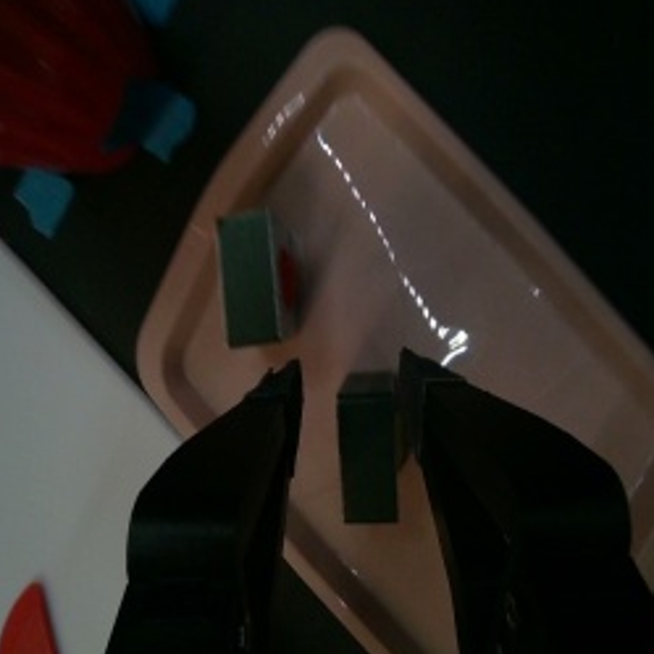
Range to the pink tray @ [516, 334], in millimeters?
~173 millimeters
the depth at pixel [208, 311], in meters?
~0.183 meters
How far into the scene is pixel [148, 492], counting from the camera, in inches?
~3.0 inches
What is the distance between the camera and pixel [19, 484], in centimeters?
~19.7 centimeters
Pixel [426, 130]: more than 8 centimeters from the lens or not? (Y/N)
Y
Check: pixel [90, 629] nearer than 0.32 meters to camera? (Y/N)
Y
